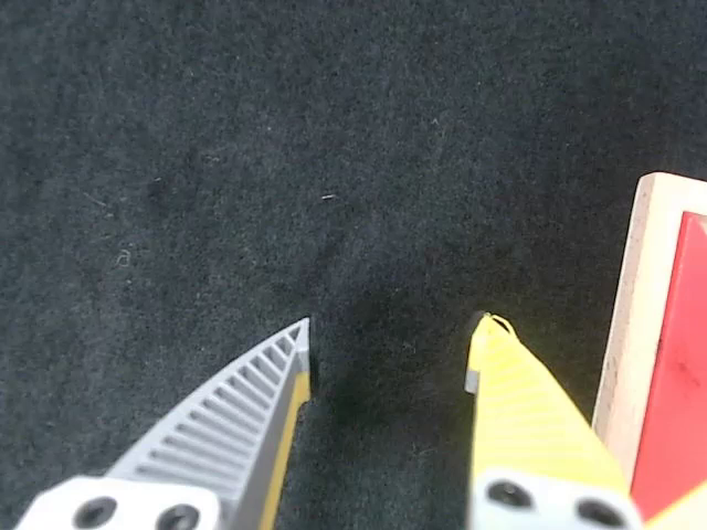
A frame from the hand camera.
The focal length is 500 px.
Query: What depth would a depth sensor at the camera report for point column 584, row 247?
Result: Somewhere near 15.5 cm.
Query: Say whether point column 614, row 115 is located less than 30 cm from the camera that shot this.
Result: yes
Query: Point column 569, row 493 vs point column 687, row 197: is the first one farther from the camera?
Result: no
